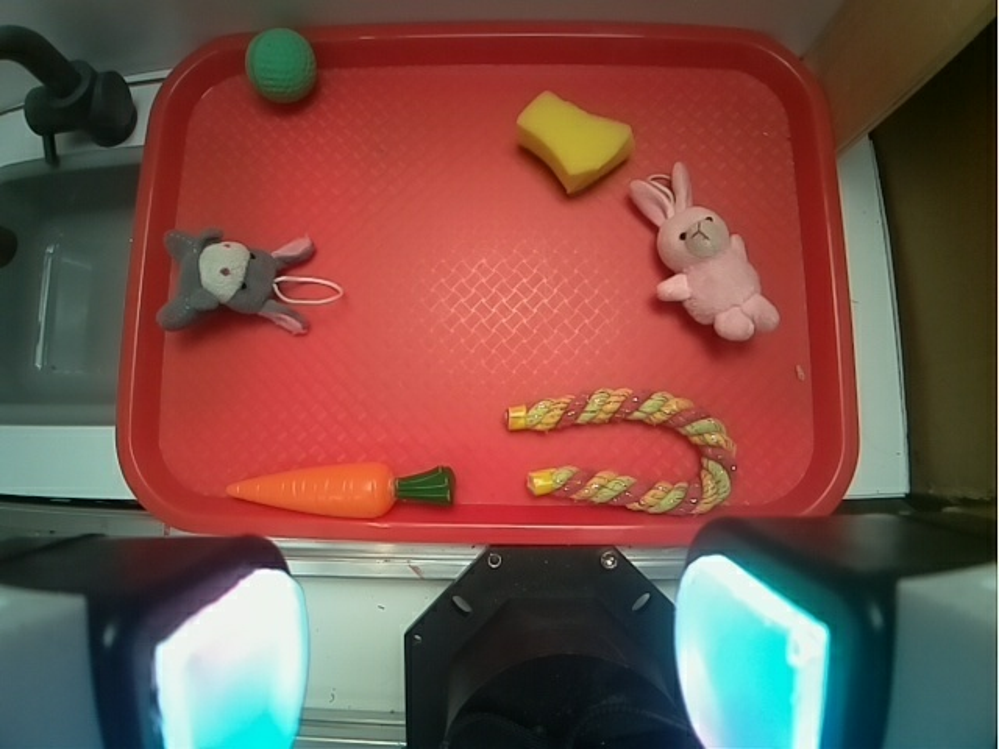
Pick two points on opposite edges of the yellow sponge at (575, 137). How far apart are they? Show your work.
Physical span ≈ 6.2 cm
Endpoints: (537, 97), (609, 172)
Apparent span = √((609 - 537)² + (172 - 97)²) = 104 px
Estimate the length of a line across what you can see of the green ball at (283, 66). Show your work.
Physical span ≈ 4.5 cm
Endpoints: (245, 66), (317, 66)
Apparent span = 317 - 245 = 72 px
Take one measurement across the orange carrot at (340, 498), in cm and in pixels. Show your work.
Physical span ≈ 2.9 cm
Endpoints: (340, 465), (340, 517)
Apparent span = 517 - 465 = 52 px
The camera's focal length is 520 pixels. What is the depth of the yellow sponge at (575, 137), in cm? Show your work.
Distance from the camera = focal length · physical span / apparent span = 520 · 6.2 / 104 = 31.0 cm
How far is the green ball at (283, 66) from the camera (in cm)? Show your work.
Distance from the camera = focal length · physical span / apparent span = 520 · 4.5 / 72 = 32.5 cm
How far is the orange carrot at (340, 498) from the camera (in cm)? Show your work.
Distance from the camera = focal length · physical span / apparent span = 520 · 2.9 / 52 = 29.0 cm
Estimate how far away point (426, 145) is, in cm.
32.2
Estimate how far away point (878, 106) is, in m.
0.266
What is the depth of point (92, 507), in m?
0.311
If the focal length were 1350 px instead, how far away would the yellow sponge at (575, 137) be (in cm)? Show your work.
Distance from the camera = focal length · physical span / apparent span = 1350 · 6.2 / 104 = 80.5 cm
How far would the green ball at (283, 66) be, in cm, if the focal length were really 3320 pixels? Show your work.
Distance from the camera = focal length · physical span / apparent span = 3320 · 4.5 / 72 = 207.5 cm
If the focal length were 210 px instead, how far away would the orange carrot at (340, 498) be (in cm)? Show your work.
Distance from the camera = focal length · physical span / apparent span = 210 · 2.9 / 52 = 11.7 cm
